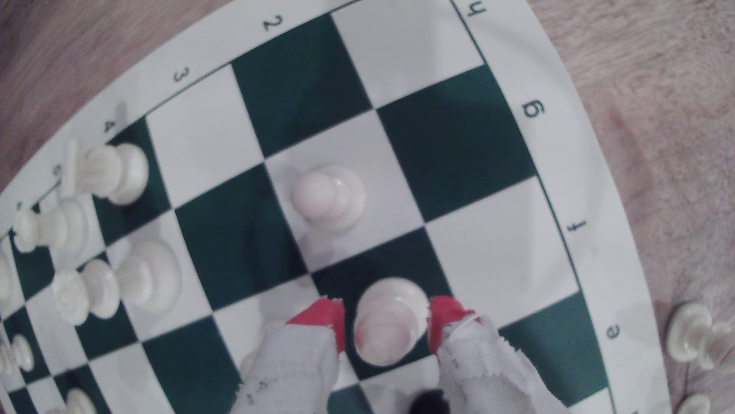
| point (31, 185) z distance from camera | 6.1 inches |
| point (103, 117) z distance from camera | 5.9 inches |
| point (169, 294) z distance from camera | 5.5 inches |
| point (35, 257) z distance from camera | 6.1 inches |
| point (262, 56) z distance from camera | 5.6 inches |
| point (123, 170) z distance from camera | 5.3 inches |
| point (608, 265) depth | 5.2 inches |
